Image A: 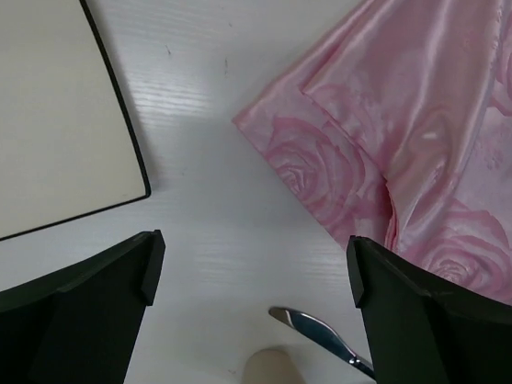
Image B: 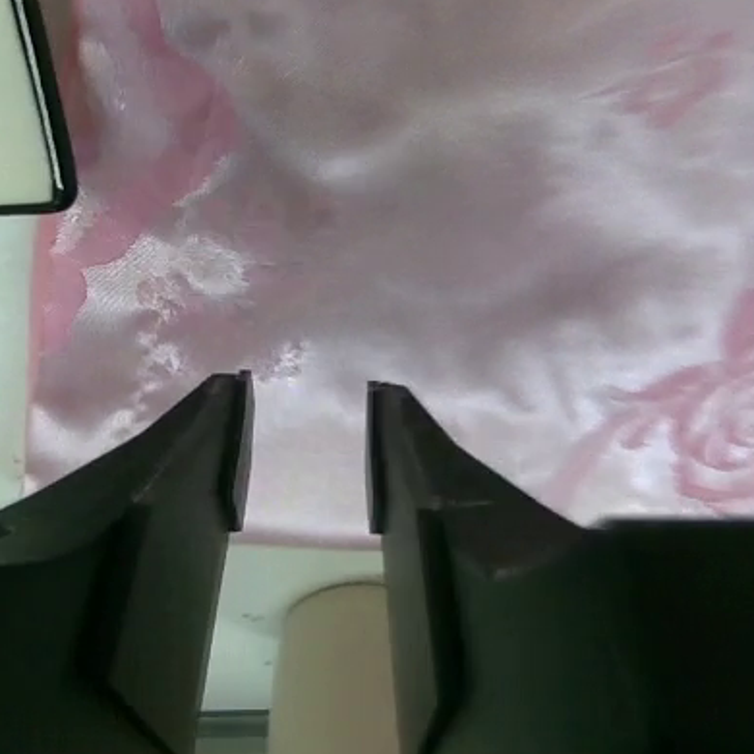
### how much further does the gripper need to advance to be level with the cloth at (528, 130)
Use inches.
2.0 inches

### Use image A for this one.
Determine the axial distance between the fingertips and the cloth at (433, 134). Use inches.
6.1 inches

